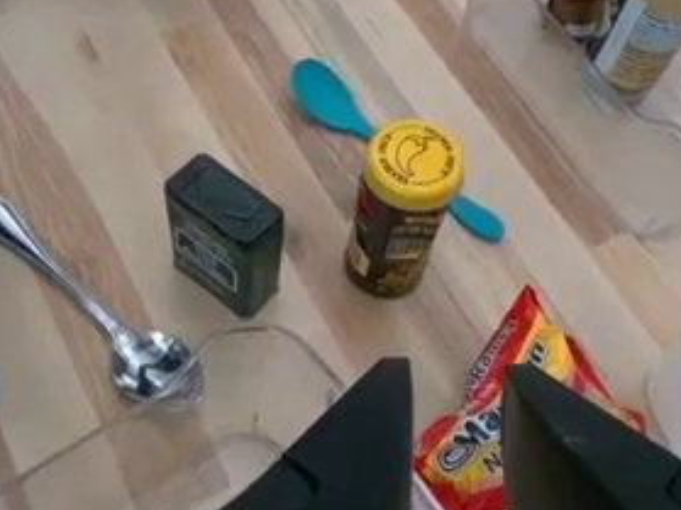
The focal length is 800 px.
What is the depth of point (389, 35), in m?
0.58
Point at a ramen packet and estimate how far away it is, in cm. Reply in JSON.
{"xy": [460, 459], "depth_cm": 37.2}
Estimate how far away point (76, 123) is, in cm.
49.9
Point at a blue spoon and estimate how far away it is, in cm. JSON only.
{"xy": [323, 93], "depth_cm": 53.1}
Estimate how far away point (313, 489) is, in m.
0.07
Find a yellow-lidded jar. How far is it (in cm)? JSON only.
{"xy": [416, 169], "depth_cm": 38.6}
